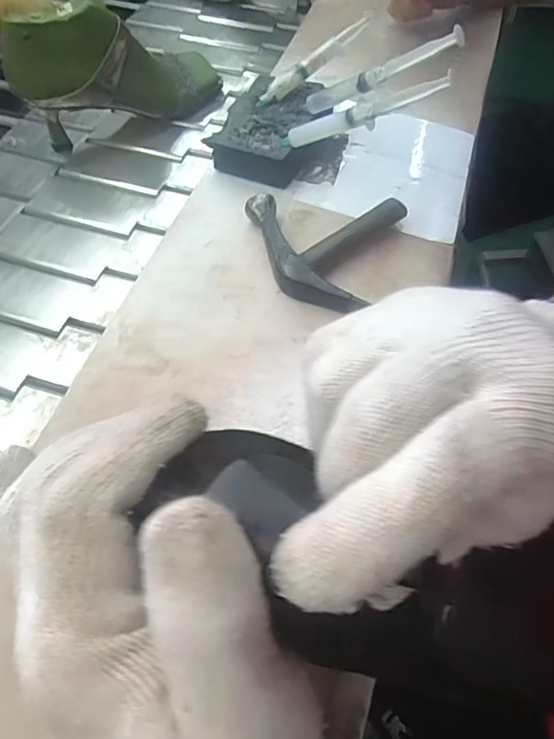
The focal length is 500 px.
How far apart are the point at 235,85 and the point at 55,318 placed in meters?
0.411

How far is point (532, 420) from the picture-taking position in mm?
128

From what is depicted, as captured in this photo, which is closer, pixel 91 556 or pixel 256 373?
pixel 91 556

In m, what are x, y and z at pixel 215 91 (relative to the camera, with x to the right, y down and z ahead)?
(-0.079, -0.368, 0.648)

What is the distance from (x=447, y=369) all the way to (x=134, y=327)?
309mm

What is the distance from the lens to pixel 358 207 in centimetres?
45.4

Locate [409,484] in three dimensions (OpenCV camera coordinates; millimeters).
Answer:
(34, 28, 125)

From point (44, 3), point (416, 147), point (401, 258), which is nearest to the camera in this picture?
point (401, 258)

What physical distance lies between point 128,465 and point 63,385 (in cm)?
31.5

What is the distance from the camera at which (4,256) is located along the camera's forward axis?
0.523 meters

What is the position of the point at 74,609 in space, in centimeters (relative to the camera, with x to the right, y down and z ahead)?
(-5.3, 6.4, 14.6)

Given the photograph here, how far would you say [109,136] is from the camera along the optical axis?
0.618 meters

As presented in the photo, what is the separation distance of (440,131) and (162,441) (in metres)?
0.492

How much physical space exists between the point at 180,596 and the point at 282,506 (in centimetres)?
3.9

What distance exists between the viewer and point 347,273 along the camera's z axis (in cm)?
40.7

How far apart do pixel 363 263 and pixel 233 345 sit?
130mm

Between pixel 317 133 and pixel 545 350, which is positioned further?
pixel 317 133

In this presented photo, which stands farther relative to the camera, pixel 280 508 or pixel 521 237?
pixel 521 237

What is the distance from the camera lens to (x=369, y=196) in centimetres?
46.3

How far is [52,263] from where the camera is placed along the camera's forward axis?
1.696ft

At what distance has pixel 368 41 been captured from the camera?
0.595 meters

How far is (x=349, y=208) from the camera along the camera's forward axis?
453mm

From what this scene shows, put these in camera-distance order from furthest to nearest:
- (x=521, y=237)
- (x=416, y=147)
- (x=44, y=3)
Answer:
(x=521, y=237) > (x=44, y=3) > (x=416, y=147)
